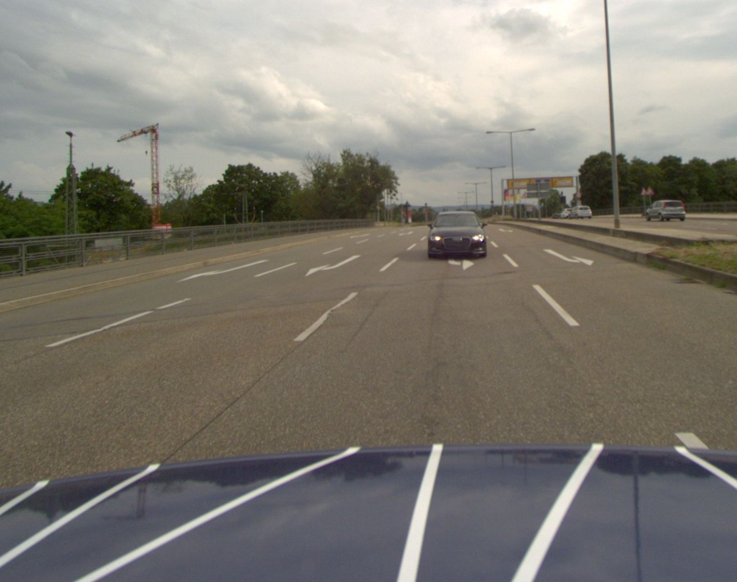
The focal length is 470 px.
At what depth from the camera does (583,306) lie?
7.65 m

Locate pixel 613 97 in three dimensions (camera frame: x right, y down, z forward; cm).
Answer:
(971, -754, 1656)

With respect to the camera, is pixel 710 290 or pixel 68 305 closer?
pixel 710 290

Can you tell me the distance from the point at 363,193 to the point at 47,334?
54.2 metres

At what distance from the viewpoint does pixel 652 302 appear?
25.6 feet

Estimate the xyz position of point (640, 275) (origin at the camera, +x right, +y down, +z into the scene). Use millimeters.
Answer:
(6403, -296, 10352)

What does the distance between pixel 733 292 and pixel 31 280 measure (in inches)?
662

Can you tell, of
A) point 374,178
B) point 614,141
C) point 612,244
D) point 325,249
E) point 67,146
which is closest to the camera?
point 612,244

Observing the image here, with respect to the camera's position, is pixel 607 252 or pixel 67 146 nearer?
pixel 607 252

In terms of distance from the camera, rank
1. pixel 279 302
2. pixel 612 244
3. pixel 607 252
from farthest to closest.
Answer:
pixel 612 244
pixel 607 252
pixel 279 302

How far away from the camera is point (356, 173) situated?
60409 millimetres

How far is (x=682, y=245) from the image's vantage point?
38.3ft

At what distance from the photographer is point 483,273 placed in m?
12.1

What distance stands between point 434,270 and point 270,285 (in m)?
4.07

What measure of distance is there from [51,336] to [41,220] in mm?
67041

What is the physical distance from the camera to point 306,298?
9792 mm

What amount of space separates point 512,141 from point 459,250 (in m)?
41.8

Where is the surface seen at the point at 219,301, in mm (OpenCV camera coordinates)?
(-2840, 148, 10110)

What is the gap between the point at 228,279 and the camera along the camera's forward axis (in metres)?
13.4

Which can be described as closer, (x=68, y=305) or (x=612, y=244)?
(x=68, y=305)

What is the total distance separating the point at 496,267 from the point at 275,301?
6345mm

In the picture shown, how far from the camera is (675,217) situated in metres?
29.3

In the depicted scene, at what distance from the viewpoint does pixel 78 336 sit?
8.04 m
